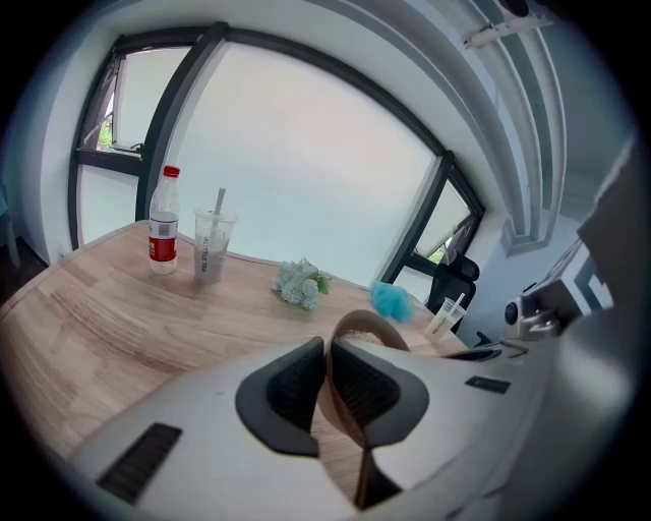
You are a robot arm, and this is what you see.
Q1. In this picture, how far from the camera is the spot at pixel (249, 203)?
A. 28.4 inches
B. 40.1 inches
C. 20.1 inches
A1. A.

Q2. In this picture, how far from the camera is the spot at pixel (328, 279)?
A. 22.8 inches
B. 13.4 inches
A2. A.

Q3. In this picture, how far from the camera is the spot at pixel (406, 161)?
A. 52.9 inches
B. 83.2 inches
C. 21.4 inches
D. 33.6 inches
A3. D.

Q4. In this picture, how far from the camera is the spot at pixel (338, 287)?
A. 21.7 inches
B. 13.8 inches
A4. A.

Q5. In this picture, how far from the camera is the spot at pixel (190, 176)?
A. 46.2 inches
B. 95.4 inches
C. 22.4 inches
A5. C.

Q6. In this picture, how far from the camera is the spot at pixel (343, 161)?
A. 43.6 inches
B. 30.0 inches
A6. B.

